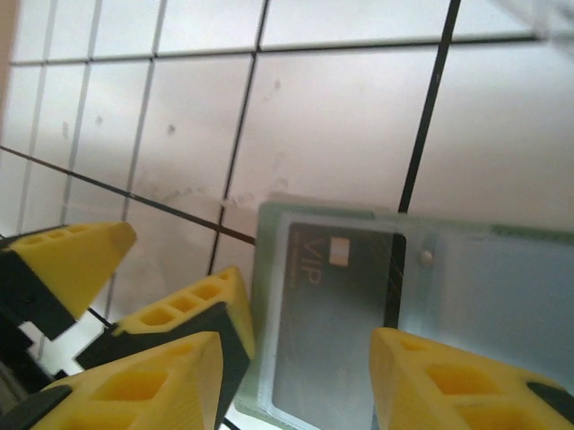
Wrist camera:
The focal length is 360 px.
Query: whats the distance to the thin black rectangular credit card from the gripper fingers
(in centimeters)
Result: 6.0 centimetres
